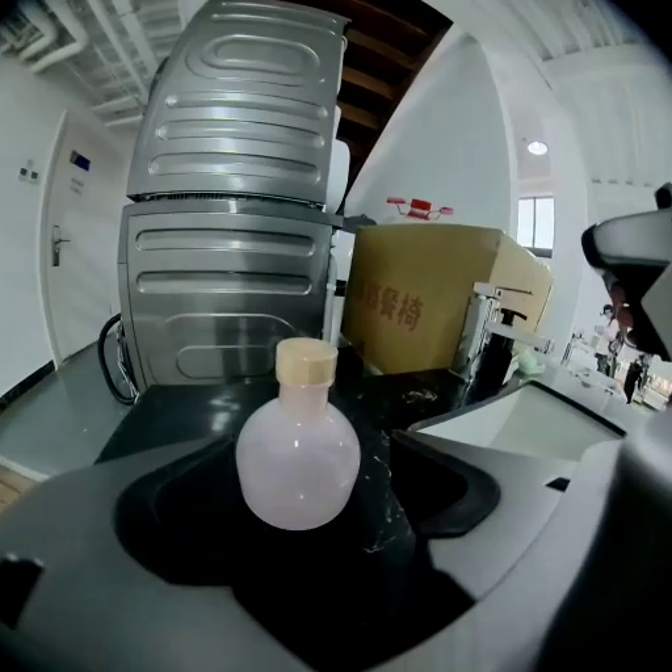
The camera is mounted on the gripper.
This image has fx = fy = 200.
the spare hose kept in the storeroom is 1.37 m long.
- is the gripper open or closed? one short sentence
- the gripper is open.
- i wonder if the pale cap at x=306, y=361 is wider than 80 mm
Return a boolean.
- false
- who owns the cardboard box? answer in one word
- unknown
- What depth would a depth sensor at the camera report for the pale cap at x=306, y=361? Reply in plain English.
- Depth: 96 mm.
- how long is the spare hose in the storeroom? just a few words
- 1.37 m long
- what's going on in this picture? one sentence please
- a pale pinkish bottle with a light wood-coloured cap stands on a dark countertop in front of a gripper, with a cardboard box, a sink and stacked grey metal appliances around it.
